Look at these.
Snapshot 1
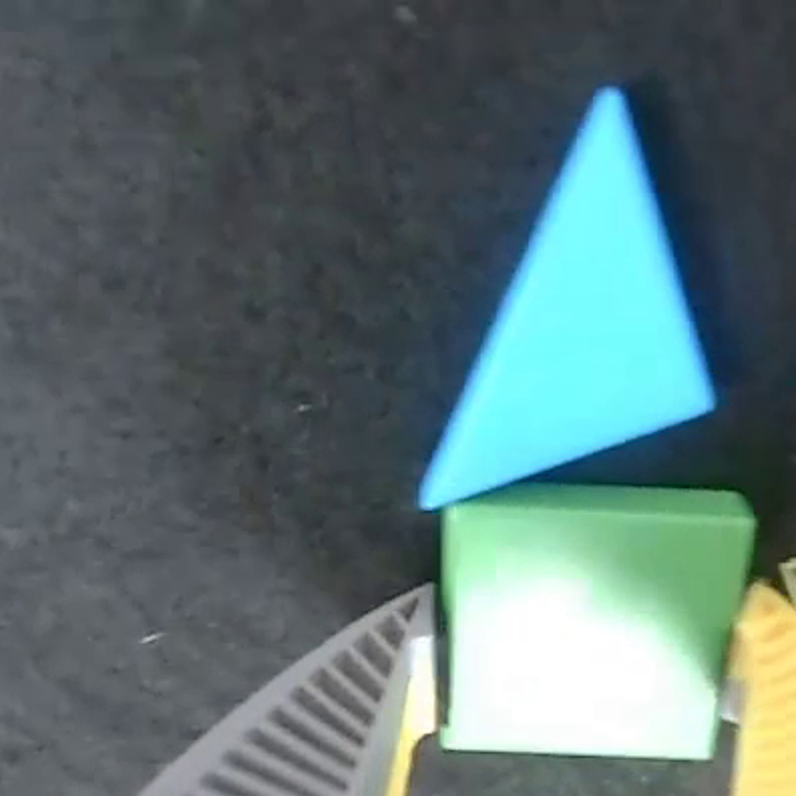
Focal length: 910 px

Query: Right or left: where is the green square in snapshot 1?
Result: Right
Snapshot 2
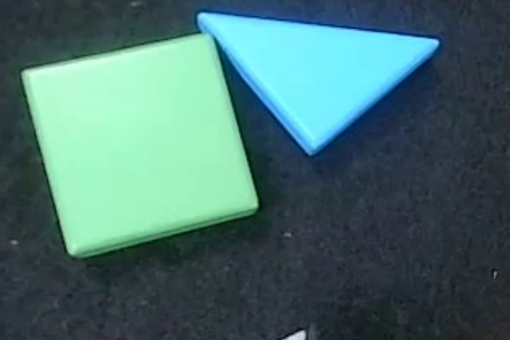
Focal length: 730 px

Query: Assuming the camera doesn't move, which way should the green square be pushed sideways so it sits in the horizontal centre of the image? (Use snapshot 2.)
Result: Right
